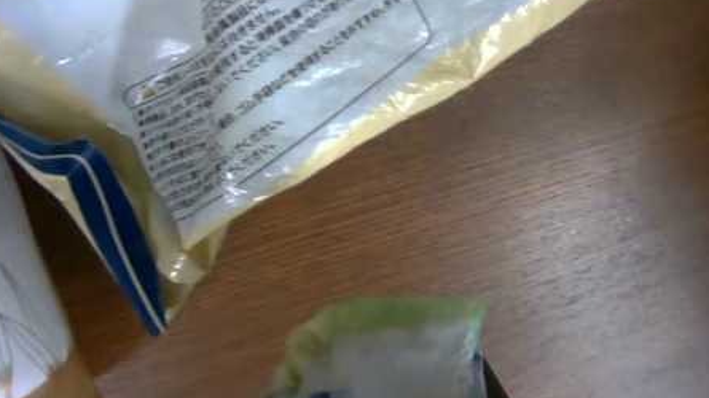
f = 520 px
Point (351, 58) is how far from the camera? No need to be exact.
Around 4 in.
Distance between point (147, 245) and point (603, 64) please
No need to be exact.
Around 6 in.
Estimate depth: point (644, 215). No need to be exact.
Around 7 in.
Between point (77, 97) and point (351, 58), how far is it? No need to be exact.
Around 2 in.
